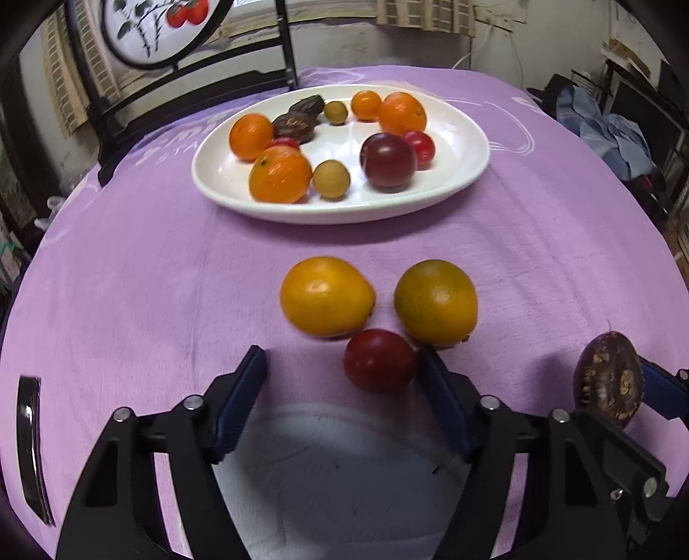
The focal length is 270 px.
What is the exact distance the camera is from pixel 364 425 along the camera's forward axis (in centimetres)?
10.4

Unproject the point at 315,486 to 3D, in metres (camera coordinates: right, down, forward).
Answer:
(-0.011, 0.088, 0.090)

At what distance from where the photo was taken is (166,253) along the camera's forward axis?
0.169 metres

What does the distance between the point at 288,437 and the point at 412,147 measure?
18.5 centimetres

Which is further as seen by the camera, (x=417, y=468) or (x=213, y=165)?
(x=213, y=165)

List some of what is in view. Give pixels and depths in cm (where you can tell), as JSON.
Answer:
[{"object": "dark plum", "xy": [388, 160], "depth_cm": 15.3}, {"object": "greenish-orange fruit", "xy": [435, 302], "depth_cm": 10.1}, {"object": "white oval plate", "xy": [456, 172]}, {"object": "yellow-orange fruit", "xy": [327, 297], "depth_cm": 10.6}, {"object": "red tomato", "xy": [379, 359], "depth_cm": 10.0}]

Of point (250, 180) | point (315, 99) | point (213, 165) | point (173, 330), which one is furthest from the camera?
point (315, 99)

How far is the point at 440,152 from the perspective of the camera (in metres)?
0.203

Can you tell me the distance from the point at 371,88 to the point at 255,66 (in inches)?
30.51

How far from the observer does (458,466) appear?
0.089m

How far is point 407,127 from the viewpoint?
7.57 inches

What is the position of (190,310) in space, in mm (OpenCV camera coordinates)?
(-90, 17, 141)

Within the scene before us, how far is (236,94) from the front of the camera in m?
0.300

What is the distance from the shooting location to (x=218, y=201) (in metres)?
0.142

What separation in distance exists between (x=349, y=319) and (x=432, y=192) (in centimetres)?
8.0

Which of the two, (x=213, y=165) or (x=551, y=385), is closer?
(x=551, y=385)

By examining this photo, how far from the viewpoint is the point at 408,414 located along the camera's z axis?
105 millimetres

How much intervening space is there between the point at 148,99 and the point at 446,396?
4.125ft
